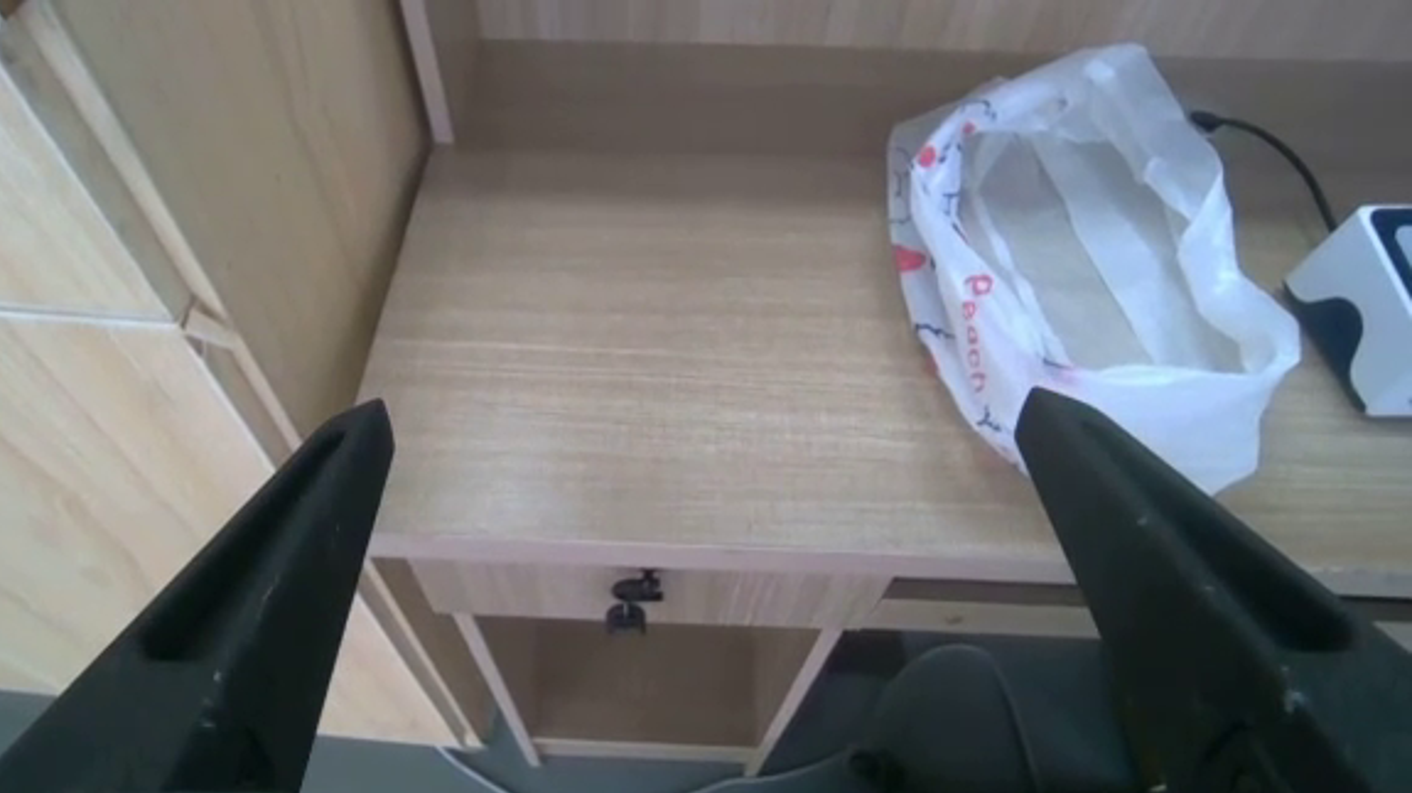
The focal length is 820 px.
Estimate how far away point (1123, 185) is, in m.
0.560
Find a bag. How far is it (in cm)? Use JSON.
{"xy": [1069, 246], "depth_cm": 54.3}
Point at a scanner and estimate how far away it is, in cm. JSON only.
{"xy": [1371, 293], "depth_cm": 46.2}
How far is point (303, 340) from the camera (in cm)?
45.6
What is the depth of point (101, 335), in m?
0.373
